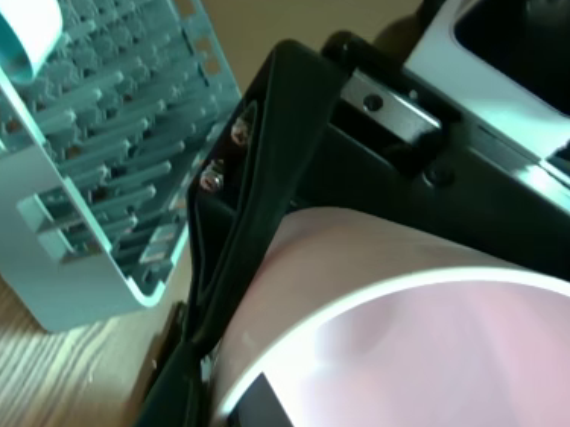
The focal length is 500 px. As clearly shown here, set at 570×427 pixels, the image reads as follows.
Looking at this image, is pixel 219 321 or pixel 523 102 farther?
pixel 523 102

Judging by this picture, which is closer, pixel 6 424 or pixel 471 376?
pixel 471 376

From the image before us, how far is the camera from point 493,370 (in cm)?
11.8

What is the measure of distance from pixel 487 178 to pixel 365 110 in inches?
1.41

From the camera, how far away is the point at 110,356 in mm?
480

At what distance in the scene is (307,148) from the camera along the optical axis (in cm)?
11.2

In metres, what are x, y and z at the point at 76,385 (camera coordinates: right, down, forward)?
(-0.187, 0.155, 0.429)

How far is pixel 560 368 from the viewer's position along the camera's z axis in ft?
0.35

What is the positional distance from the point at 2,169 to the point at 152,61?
359mm

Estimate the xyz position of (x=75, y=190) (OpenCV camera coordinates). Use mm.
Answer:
(-150, -16, 335)

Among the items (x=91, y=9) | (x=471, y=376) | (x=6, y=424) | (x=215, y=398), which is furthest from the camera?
(x=91, y=9)

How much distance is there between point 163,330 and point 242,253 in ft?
1.70

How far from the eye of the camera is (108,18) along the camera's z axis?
574 mm

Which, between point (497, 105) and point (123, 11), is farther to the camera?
point (123, 11)

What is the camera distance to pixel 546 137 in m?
0.14

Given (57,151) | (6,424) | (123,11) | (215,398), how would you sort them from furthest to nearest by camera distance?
(123,11) → (57,151) → (6,424) → (215,398)

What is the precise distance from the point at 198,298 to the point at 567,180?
0.11 meters

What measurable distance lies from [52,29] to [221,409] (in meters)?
0.33

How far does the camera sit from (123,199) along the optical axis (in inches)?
18.31

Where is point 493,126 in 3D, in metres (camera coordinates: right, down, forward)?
(0.057, -0.024, 0.145)

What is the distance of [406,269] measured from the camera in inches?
2.85

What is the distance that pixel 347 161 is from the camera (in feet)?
0.45

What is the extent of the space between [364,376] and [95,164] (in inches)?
14.82
